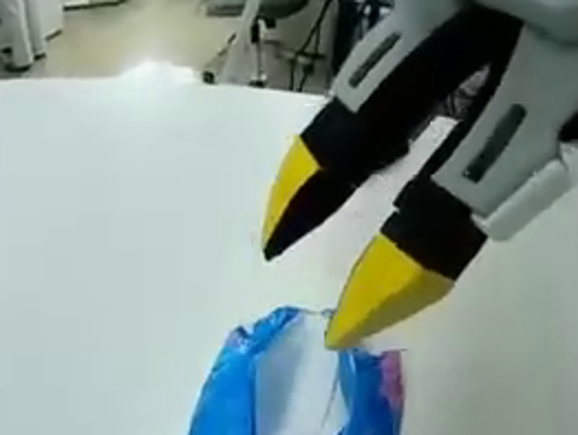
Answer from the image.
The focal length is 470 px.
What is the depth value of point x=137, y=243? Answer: Around 35.5 cm.
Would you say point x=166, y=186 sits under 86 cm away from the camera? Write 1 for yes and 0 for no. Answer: 1
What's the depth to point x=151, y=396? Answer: Around 25.5 cm.
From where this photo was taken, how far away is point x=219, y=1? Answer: Around 212.2 cm.
